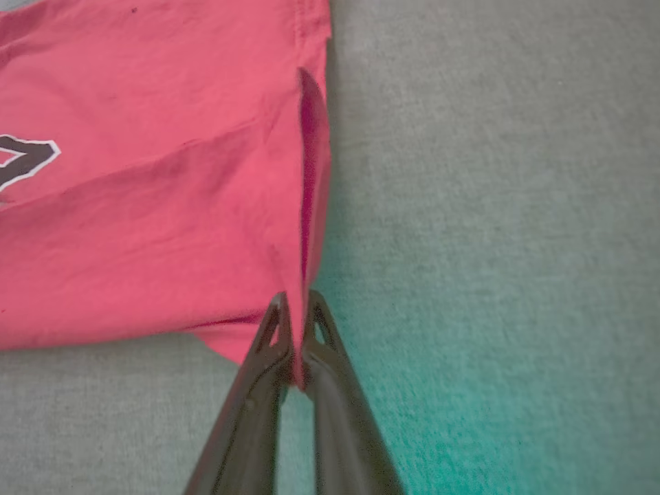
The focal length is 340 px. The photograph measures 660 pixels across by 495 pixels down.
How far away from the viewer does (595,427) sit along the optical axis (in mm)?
97

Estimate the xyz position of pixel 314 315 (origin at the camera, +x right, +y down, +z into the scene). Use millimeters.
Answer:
(-4, 19, 94)

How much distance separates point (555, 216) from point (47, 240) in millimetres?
199

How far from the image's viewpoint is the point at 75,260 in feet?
0.433

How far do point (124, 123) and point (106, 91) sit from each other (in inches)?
1.20

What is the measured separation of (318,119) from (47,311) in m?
0.134

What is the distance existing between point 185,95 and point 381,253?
0.401 feet

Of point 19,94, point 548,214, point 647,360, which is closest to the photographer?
point 647,360

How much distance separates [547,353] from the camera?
0.345 feet

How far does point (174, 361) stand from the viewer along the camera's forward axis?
0.385 feet

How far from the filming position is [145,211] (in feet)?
0.448

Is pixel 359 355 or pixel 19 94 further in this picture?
pixel 19 94

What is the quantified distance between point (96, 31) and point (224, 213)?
0.546 feet

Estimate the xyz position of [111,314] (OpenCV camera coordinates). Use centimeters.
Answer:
(-8.5, 2.6, 12.2)

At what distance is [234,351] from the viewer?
0.114 meters

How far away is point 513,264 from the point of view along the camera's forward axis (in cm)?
11.6

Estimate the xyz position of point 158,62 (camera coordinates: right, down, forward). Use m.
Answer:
(-0.090, -0.097, 0.175)

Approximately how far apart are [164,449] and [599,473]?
134 millimetres

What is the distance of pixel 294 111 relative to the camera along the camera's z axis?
5.20 inches

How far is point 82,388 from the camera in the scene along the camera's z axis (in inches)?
4.63

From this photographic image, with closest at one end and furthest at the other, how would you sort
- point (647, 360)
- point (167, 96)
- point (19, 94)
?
point (647, 360), point (167, 96), point (19, 94)

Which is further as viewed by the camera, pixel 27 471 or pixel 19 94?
pixel 19 94
